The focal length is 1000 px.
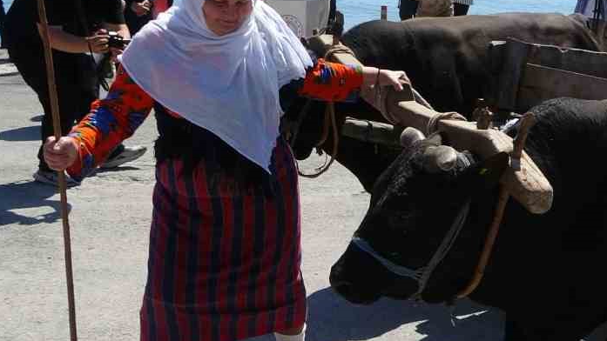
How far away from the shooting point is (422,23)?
7.33m

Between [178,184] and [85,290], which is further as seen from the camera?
[85,290]

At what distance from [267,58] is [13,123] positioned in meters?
6.56

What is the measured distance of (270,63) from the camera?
160 inches

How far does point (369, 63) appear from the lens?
684cm

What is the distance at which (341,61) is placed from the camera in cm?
446

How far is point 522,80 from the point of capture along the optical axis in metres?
7.04

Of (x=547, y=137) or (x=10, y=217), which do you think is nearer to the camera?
(x=547, y=137)

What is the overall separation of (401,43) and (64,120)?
107 inches

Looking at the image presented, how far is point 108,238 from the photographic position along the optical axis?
669 centimetres

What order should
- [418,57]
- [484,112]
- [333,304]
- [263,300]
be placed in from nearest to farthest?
[484,112]
[263,300]
[333,304]
[418,57]

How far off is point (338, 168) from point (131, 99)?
497cm

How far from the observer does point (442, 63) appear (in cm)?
717

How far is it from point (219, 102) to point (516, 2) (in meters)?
29.8

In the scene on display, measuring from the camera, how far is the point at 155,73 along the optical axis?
12.8 feet

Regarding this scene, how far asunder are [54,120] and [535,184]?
6.14ft

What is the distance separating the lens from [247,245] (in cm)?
414

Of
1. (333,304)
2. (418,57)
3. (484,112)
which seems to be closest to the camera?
(484,112)

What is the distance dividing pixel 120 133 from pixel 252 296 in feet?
2.82

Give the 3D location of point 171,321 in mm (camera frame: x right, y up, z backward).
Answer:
(-526, -614, -4149)

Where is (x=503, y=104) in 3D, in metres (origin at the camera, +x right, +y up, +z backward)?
(1.46, 0.49, -7.20)

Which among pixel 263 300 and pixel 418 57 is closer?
pixel 263 300

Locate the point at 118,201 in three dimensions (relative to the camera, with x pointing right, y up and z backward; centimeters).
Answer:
(-132, -23, -752)
